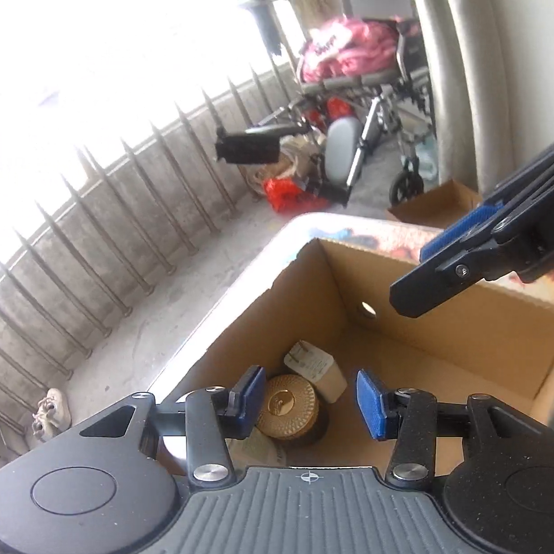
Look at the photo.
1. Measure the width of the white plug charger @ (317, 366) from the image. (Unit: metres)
0.026 m
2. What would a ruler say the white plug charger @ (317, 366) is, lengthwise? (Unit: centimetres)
5.8 cm
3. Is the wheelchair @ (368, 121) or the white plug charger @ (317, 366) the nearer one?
the white plug charger
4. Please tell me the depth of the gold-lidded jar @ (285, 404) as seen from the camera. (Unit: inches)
9.7 in
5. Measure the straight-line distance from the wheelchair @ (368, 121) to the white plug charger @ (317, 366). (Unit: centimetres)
83.9 cm
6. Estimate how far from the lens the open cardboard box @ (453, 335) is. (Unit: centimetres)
23.0 cm
